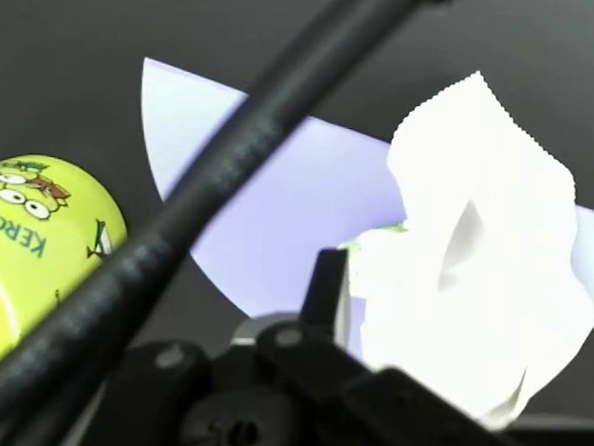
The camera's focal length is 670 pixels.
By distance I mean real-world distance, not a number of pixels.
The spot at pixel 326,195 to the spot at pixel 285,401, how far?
22.2 cm

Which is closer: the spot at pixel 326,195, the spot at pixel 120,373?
the spot at pixel 120,373

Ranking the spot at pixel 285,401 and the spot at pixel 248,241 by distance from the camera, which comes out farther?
the spot at pixel 248,241

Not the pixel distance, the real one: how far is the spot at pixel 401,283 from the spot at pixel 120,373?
21.7 cm

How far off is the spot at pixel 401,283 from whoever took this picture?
31.3 cm

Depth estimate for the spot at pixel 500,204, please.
29.9 cm

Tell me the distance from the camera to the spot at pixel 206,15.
31.5 cm

